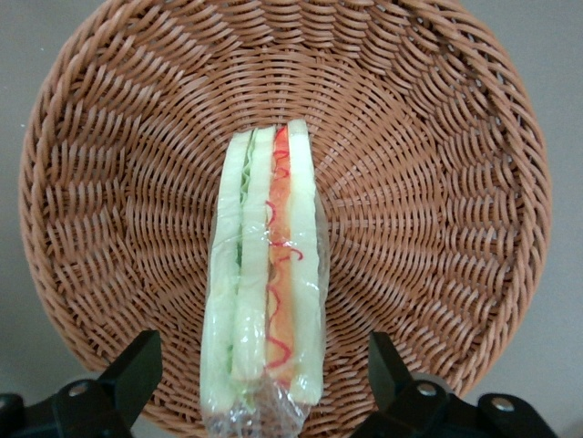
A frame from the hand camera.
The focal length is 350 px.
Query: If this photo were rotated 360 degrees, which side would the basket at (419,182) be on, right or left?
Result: right
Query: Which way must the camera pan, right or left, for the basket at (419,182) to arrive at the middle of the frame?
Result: right
